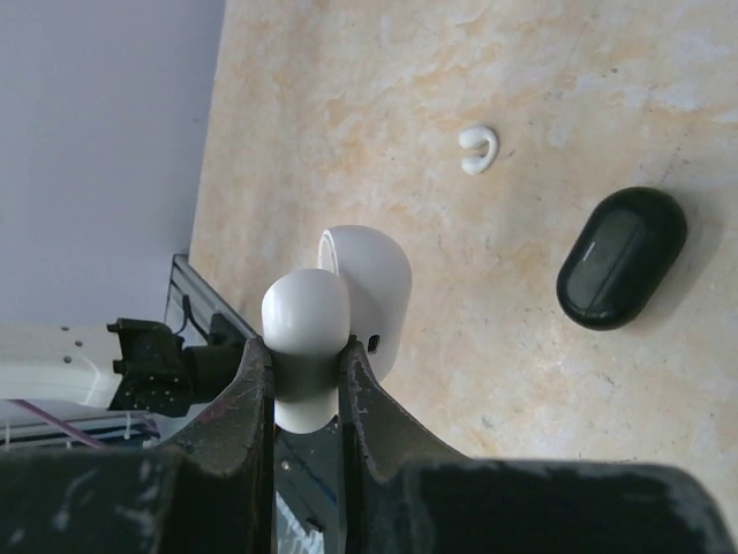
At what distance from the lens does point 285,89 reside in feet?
1.679

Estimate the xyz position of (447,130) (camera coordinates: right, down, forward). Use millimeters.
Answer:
(51, -96, 333)

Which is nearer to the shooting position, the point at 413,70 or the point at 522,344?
the point at 522,344

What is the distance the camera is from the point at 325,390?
0.101 metres

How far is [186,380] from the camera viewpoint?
46.9 centimetres

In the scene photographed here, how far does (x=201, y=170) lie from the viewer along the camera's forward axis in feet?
2.294

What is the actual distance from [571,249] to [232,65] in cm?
52.2

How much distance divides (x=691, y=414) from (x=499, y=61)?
0.697 feet

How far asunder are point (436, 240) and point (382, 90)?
0.441 ft

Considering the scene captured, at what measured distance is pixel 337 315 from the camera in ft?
0.451

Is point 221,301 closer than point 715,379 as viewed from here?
No

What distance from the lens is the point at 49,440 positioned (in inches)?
29.40

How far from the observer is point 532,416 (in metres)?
0.279

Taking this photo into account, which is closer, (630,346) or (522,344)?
(630,346)

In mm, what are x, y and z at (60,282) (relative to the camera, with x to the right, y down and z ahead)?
(-449, 8, 686)

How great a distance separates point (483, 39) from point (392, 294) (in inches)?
8.35

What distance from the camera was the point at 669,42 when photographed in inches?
9.15
